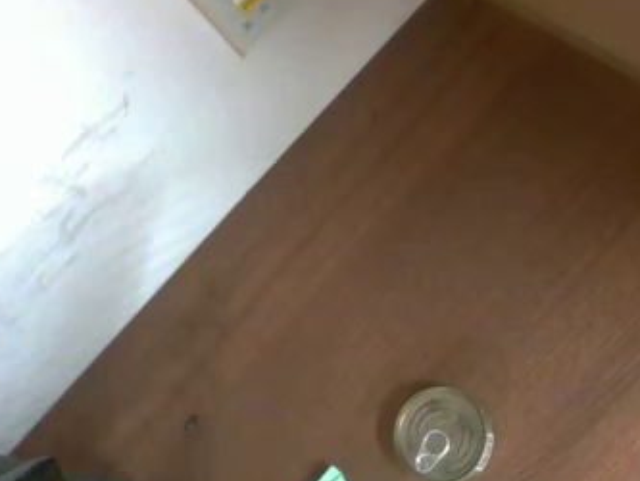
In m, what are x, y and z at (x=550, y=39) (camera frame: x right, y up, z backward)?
(0.231, 0.201, -0.604)

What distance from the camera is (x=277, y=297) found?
632mm

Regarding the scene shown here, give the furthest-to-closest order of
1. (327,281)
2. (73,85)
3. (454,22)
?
(454,22) > (327,281) > (73,85)

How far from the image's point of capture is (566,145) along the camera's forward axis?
556 mm

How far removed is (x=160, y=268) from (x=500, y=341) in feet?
1.212

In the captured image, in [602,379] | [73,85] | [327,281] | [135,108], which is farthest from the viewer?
[327,281]

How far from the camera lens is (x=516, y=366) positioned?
0.504 meters

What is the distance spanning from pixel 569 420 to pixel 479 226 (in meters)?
0.189

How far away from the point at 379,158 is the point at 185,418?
0.323m

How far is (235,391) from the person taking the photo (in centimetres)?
61.4

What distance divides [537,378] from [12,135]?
456mm

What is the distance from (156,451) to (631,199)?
0.505 meters

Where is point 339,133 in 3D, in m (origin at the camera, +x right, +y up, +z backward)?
(0.023, 0.114, -0.675)

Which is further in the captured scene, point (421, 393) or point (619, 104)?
point (619, 104)

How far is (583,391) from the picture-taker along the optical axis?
47.4cm

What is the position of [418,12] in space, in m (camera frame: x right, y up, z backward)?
(0.110, 0.252, -0.690)

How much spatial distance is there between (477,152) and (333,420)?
11.24 inches

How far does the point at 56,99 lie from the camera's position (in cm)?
51.3

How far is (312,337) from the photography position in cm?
59.8

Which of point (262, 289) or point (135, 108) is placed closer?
point (135, 108)

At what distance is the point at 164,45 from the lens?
539 millimetres

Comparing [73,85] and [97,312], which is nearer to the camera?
[73,85]

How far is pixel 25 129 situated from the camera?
513 mm
